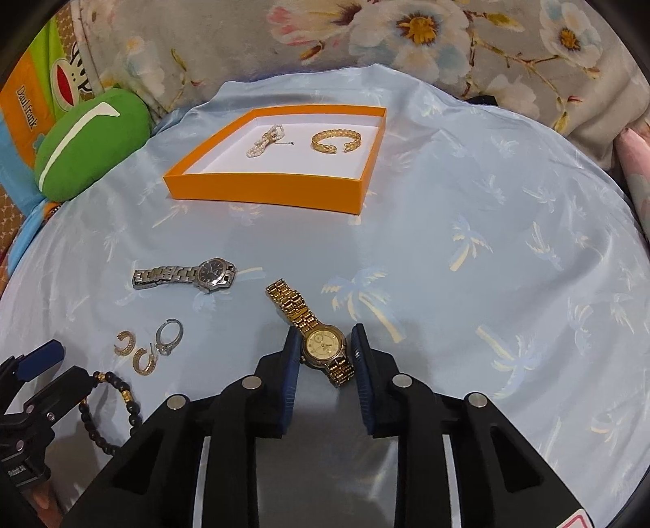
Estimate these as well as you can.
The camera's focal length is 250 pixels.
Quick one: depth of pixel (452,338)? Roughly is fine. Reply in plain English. Relative to the camera, pixel (452,338) sits at a depth of 12cm.
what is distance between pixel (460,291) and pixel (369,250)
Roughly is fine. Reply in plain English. The direct distance between pixel (460,291) and pixel (369,250) works out to 7cm.
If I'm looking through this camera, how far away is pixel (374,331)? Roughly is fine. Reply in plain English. The z-distance from the camera to pixel (374,331) is 13cm.
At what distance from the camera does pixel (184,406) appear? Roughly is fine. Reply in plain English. The depth at pixel (184,406) is 6cm.
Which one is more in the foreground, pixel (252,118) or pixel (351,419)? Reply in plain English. Looking at pixel (252,118) and pixel (351,419), the camera sits closer to pixel (351,419).
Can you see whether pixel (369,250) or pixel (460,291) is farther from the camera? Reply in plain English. Checking pixel (369,250) against pixel (460,291), the farther from the camera turns out to be pixel (369,250).
